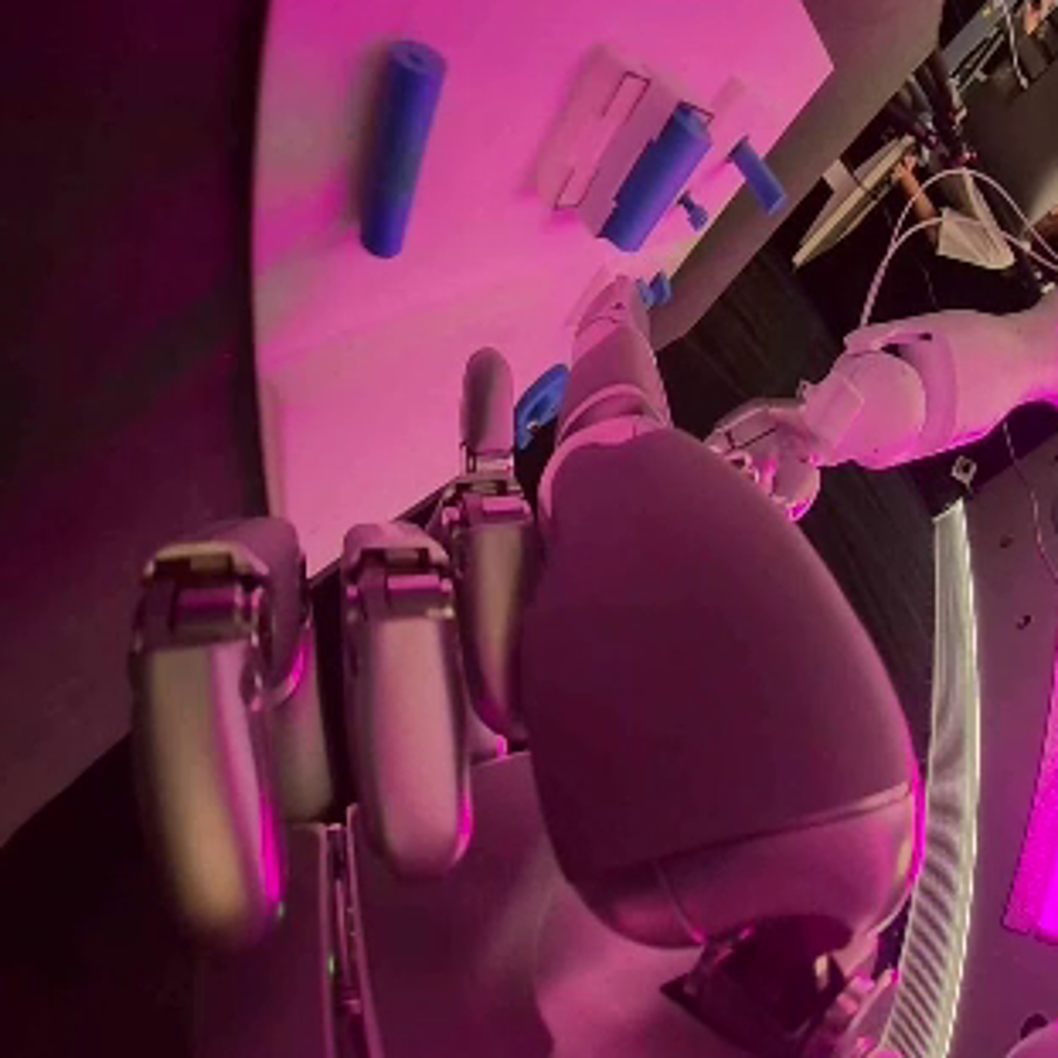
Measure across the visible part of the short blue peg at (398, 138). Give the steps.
True size ≈ 4.7 cm
Opposite edges: (376, 252), (418, 42)
Size in the image = sqrt((418 - 376)^2 + (252 - 42)^2) = 214 px
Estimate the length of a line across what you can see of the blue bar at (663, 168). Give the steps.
True size ≈ 6.2 cm
Opposite edges: (616, 243), (700, 111)
Size in the image = sqrt((700 - 616)^2 + (243 - 111)^2) = 156 px
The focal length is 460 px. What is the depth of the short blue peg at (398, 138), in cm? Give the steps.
Depth = focal length * true size / size in the image = 460 * 4.7 / 214 = 10.1 cm
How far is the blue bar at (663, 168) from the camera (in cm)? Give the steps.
Depth = focal length * true size / size in the image = 460 * 6.2 / 156 = 18.3 cm
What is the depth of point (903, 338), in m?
0.36
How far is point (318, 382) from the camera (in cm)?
16.1
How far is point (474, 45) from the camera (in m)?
0.10
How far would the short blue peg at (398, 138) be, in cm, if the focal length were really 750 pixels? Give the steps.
Depth = focal length * true size / size in the image = 750 * 4.7 / 214 = 16.5 cm
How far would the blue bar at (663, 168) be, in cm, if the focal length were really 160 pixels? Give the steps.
Depth = focal length * true size / size in the image = 160 * 6.2 / 156 = 6.4 cm
